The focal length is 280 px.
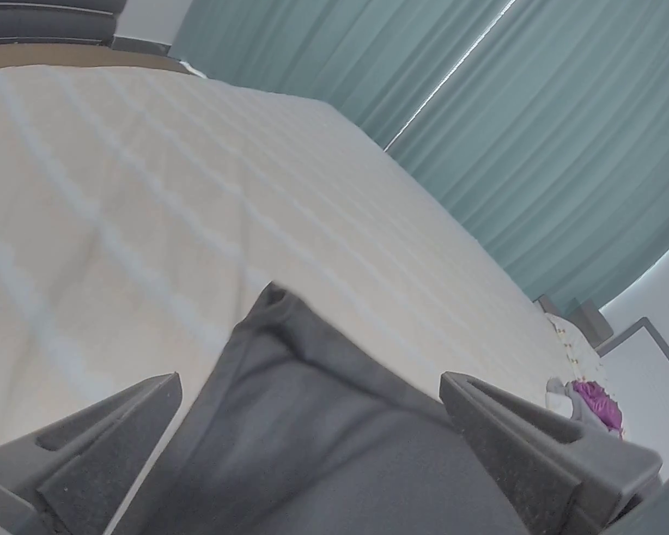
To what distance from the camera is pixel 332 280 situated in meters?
0.323

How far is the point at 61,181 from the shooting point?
16.3 cm

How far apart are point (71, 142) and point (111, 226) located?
4.60 inches

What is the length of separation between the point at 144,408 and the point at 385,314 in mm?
306

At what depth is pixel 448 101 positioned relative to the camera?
4.020 feet

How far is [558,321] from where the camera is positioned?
50.00 inches

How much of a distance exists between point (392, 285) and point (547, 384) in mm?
591

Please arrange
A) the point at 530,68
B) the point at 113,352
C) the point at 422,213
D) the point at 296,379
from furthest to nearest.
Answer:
the point at 530,68, the point at 422,213, the point at 296,379, the point at 113,352

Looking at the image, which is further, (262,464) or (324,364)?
(324,364)

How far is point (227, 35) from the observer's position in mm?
1359

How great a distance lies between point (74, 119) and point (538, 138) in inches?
67.39

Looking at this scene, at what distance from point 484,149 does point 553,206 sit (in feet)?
1.668

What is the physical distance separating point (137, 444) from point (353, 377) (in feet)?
0.646

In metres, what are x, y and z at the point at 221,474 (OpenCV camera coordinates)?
(-0.059, 0.115, 0.129)

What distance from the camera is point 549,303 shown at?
1.519 m

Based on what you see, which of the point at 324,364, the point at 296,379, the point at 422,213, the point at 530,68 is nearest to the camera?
the point at 296,379

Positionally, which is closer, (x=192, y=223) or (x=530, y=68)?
(x=192, y=223)

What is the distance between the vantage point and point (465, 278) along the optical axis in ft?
2.249

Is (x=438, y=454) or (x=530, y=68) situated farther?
(x=530, y=68)

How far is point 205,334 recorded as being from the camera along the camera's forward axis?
0.606 ft

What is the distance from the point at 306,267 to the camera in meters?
0.306

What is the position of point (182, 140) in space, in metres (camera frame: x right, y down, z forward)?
(-0.190, -0.158, 0.303)

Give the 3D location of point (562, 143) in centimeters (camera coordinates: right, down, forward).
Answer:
(118.8, -60.3, 114.5)
